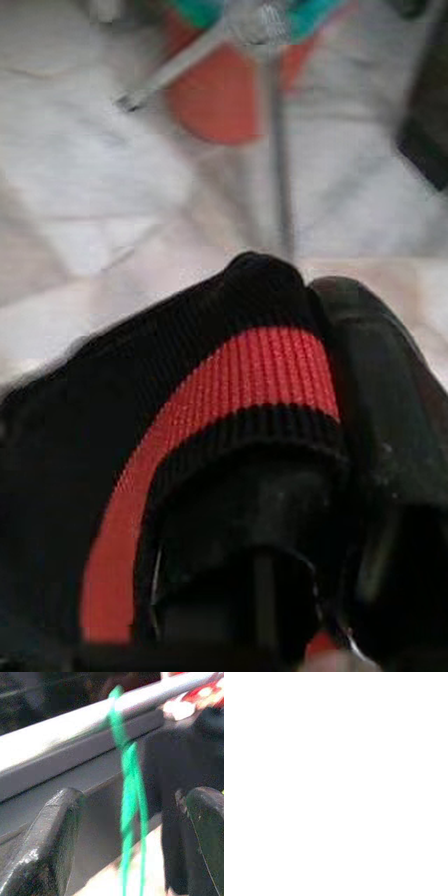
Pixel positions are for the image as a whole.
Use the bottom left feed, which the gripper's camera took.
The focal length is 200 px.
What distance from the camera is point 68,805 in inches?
3.05

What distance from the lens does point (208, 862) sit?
0.264 ft

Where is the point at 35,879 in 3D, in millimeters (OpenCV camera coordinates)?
(-21, 26, 57)

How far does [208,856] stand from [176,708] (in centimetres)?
94.7

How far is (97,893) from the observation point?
0.876 m

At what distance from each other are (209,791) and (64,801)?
0.198 feet

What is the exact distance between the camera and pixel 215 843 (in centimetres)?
7.3

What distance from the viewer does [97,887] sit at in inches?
35.26

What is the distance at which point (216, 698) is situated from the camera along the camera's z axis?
0.932 metres

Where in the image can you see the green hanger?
(130, 793)

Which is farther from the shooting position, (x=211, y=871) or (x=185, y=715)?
(x=185, y=715)

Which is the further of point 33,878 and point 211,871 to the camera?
point 211,871

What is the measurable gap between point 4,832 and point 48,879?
0.524m

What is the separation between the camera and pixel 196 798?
0.089 m

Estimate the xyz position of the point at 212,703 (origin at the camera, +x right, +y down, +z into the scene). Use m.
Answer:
(0.482, -0.386, 0.933)

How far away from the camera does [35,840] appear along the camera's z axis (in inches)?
2.40

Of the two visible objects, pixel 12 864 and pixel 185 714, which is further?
pixel 185 714
